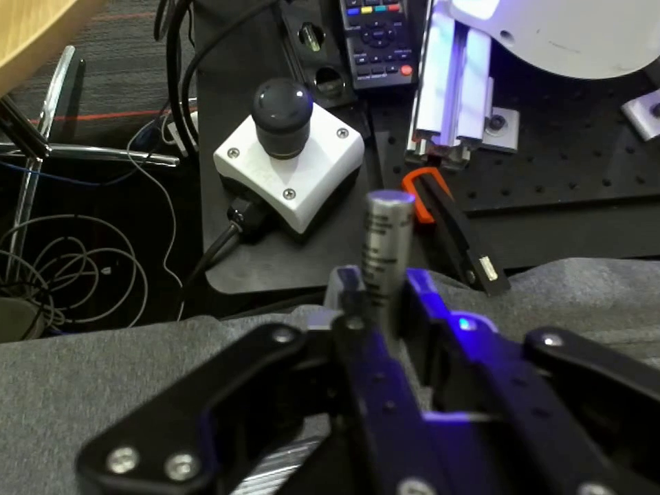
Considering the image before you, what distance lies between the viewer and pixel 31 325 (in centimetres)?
96.9

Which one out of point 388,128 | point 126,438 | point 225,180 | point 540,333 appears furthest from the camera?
point 388,128

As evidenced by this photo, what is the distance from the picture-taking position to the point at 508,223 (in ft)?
1.283

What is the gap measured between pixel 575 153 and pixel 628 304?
0.124 meters

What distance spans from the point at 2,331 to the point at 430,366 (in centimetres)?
108.5

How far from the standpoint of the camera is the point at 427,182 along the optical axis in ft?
1.201

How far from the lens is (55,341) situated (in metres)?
0.342

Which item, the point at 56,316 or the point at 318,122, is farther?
the point at 56,316

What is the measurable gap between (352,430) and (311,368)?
0.031 m

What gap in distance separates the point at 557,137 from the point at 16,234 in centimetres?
111.1

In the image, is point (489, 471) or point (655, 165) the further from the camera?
point (655, 165)

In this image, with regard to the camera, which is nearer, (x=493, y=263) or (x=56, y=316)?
(x=493, y=263)

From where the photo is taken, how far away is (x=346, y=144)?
1.115ft

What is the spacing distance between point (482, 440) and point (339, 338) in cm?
4.1

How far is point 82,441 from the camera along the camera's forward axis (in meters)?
0.320

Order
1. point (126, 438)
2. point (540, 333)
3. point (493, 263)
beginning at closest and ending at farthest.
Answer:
point (126, 438), point (540, 333), point (493, 263)

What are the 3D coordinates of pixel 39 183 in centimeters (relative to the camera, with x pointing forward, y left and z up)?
(112.9, 67.5, 14.8)

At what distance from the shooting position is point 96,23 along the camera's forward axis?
1356 mm

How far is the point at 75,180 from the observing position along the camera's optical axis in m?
1.121

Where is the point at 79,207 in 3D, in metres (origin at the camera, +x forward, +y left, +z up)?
(1.117, 0.573, 0.091)

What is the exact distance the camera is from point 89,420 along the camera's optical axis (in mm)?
325

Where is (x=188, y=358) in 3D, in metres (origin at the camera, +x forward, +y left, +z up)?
(0.342, 0.098, -0.077)

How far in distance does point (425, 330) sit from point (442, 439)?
53mm
